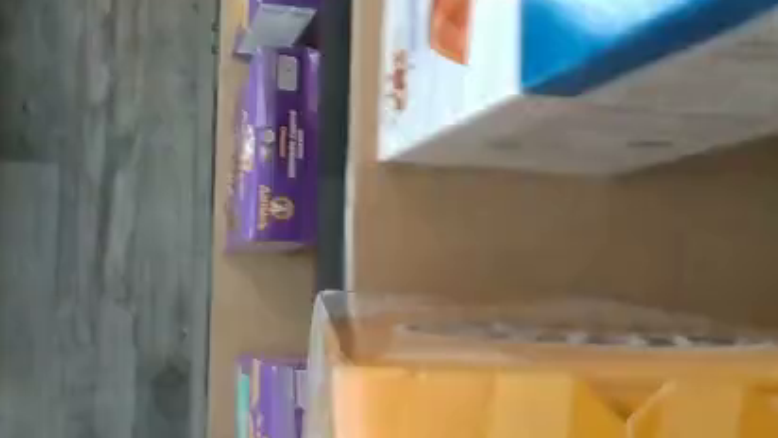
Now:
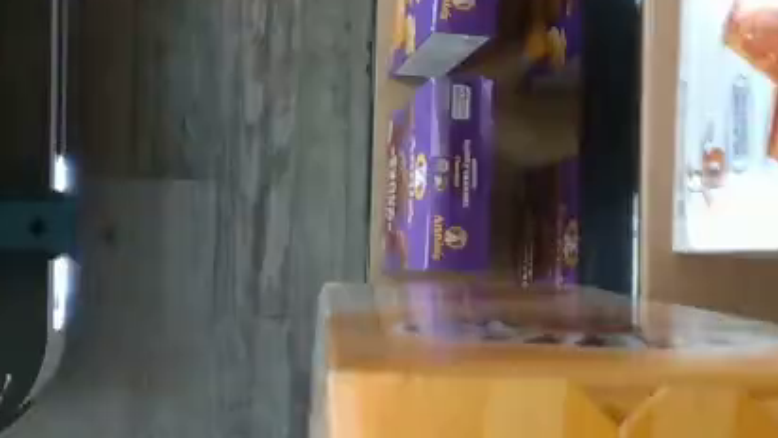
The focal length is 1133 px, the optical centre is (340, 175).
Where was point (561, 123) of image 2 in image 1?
hidden
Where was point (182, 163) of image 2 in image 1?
[23, 145]
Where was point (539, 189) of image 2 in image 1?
hidden
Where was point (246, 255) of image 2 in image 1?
[90, 238]
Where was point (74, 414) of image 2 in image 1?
out of view
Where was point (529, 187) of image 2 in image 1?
hidden
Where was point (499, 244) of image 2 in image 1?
hidden
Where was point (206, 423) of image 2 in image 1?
[47, 409]
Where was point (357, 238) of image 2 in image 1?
[205, 220]
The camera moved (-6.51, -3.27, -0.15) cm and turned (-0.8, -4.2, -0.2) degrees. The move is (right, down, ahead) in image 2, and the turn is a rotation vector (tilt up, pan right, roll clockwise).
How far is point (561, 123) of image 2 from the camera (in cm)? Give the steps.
Same point in image 1: hidden, so can't triangulate
Depth by eye ≈ 102.5 cm
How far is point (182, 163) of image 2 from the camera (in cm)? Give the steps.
Same point in image 1: (23, 145)
Lens distortion: small
Corrected for the turn = (23, 145) rotated by (0.8, 4.2, 0.2) degrees = (111, 129)
Disparity in x = 111 - 182 = -71 px
Pixels from centre = 111 - 340 = -229 px
Depth = (focal length * move right - pixels from centre * move ahead) / disparity = (1133 * (-6.51) - (-229) * (-0.15)) / (-71) = (-7375.83 - 34.35) / (-71) = -7410.18 / (-71) = 104.4 cm
